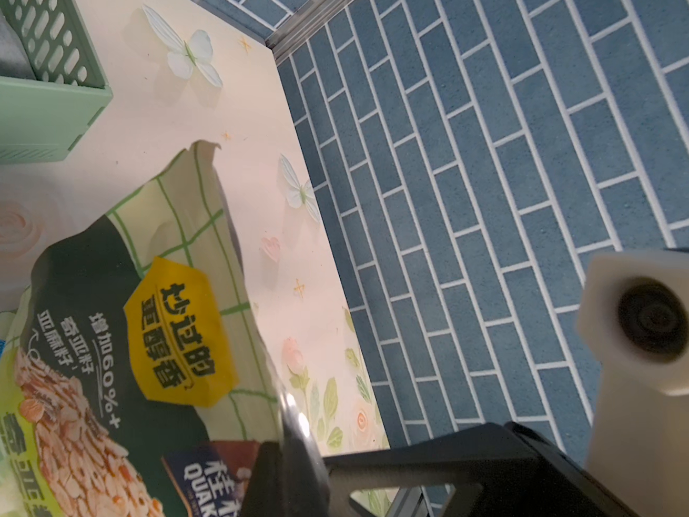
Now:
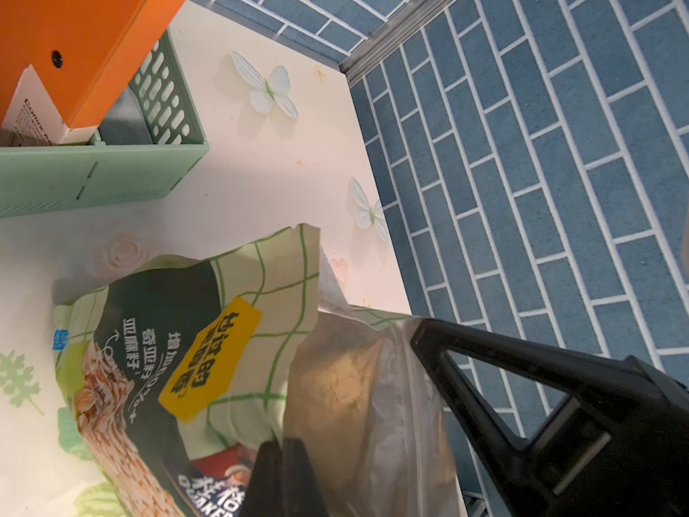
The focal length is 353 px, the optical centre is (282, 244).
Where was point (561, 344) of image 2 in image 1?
[477, 314]
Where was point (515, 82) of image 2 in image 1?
[432, 64]
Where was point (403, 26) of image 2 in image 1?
[327, 3]
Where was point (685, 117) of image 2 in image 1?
[573, 98]
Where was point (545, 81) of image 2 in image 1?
[459, 63]
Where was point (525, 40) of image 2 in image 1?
[440, 23]
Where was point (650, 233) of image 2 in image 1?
[548, 203]
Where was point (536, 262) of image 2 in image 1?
[454, 236]
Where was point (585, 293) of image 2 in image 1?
[496, 262]
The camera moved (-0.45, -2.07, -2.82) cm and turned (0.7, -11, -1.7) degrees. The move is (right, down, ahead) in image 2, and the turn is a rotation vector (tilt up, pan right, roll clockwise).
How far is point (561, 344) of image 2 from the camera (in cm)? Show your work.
In image 1: (477, 314)
Lens distortion: small
With the camera's turn undone = (477, 314) rotated by (-0.7, 11, 1.7) degrees = (575, 336)
Parallax in x = 575 - 561 = 14 px
Pixels from centre = 575 - 282 = 293 px
Depth = (focal length * move right - pixels from centre * move ahead) / parallax = (353 * (-0.45) - 293 * (-2.82)) / 14 = (-158.85 - (-826.26)) / 14 = 667.41 / 14 = 47.7 cm
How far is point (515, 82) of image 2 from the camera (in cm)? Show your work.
In image 1: (432, 64)
Lens distortion: small, but non-square pixels can throw off triangulation
Depth ≈ 49.6 cm
